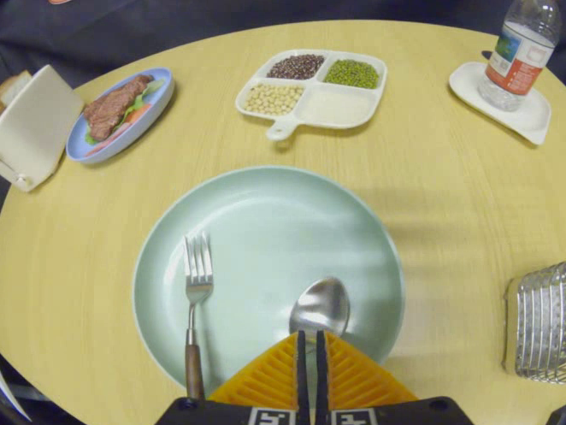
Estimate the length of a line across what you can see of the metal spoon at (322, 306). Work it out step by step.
Physical size ≈ 3.9 cm
Edge pixels: (293, 306), (349, 306)
Size in pixels = 349 - 293 = 56 px
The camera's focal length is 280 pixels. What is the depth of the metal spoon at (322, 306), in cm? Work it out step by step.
Depth = focal length × physical size / size in pixels = 280 × 3.9 / 56 = 19.5 cm
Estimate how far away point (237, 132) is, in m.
0.285
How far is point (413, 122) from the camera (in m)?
0.272
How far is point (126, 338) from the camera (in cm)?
18.5
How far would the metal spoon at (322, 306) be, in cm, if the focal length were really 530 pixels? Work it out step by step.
Depth = focal length × physical size / size in pixels = 530 × 3.9 / 56 = 36.9 cm
